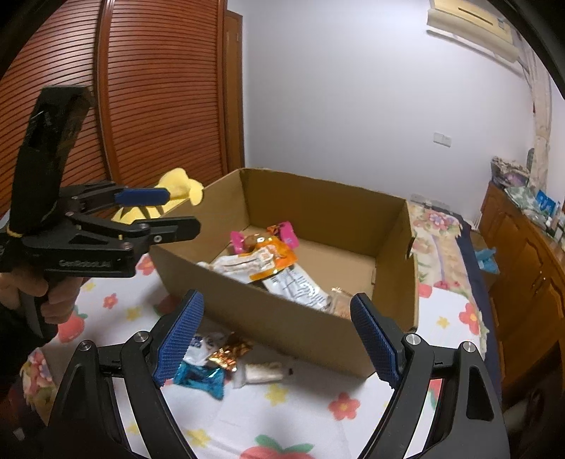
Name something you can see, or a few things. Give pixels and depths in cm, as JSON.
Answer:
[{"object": "slatted wooden door", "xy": [152, 106], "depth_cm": 65.4}, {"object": "gold wrapper", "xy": [230, 353], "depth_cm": 20.2}, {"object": "open cardboard box", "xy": [318, 208], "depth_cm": 34.2}, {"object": "blue wrapper", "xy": [201, 380], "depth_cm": 17.9}, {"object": "white bar", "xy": [261, 373], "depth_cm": 19.0}, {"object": "pink packet", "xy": [261, 238], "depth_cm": 33.9}]

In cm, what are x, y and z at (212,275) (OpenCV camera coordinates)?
(-5.2, 3.4, 17.2)

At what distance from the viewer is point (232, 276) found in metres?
0.278

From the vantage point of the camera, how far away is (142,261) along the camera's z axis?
339 millimetres

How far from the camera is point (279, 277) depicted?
291mm

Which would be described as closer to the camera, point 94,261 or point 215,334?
point 94,261

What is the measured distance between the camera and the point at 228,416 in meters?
0.155

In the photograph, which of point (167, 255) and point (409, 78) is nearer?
point (167, 255)

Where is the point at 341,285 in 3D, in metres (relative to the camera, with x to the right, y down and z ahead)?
(0.092, 0.073, 0.293)

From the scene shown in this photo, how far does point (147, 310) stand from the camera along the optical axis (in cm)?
25.8

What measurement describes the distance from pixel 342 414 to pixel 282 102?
6.714 ft

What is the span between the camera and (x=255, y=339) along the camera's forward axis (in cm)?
22.2

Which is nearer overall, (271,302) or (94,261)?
(94,261)

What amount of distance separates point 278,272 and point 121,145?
29.50 inches

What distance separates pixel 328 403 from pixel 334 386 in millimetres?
20

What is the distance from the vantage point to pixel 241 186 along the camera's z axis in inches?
14.83

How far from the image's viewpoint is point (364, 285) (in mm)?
291

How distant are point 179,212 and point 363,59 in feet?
5.920
